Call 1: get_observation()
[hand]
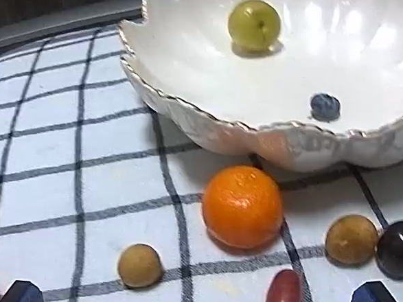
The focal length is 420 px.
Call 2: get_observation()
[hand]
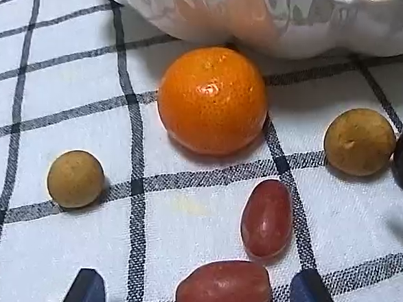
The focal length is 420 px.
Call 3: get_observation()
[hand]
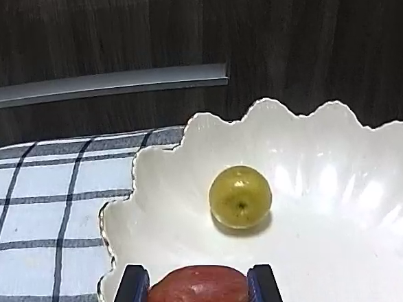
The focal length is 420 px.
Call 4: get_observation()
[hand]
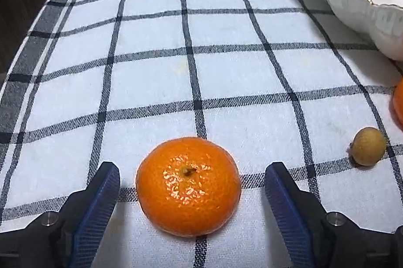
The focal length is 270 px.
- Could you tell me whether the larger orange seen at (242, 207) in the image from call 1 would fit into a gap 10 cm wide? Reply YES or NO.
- YES
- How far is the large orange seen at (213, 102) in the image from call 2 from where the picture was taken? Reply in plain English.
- Somewhere near 15 cm.
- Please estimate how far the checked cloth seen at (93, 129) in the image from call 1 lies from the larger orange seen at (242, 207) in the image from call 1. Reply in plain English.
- Approximately 16 cm.
